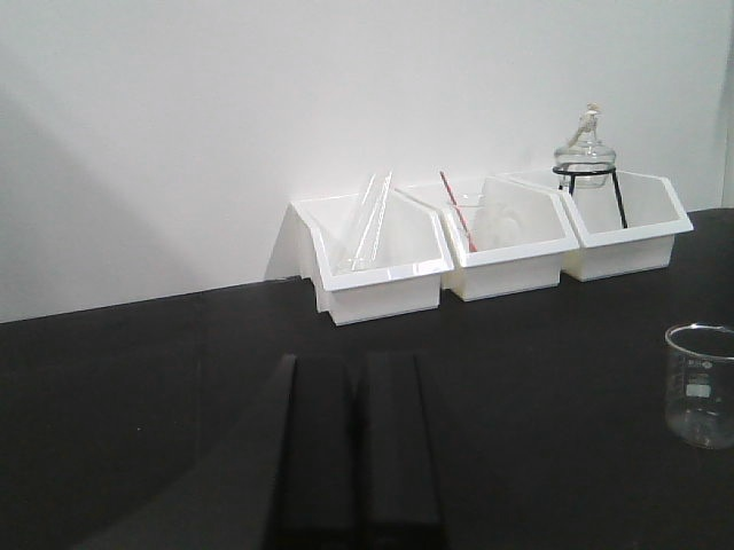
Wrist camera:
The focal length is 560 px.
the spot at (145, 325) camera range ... 70 cm
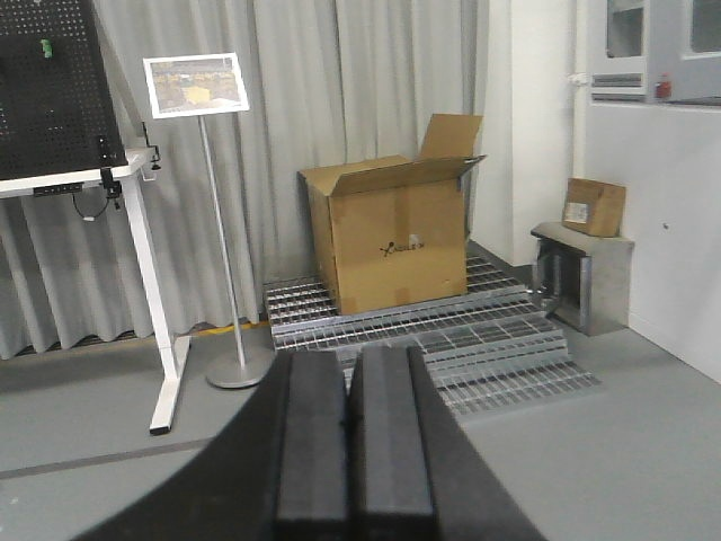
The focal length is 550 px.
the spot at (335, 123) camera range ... 242 cm
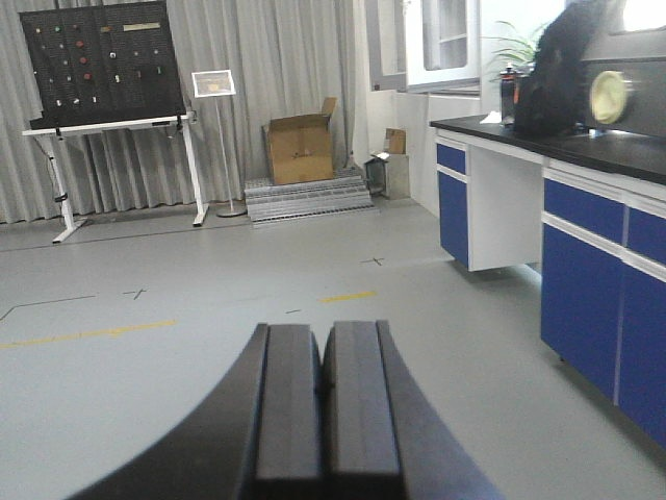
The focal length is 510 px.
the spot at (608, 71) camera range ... 149 cm
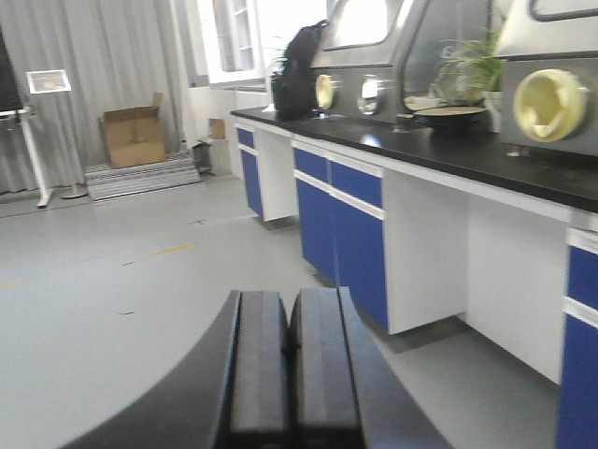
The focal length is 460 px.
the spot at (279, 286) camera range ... 219 cm
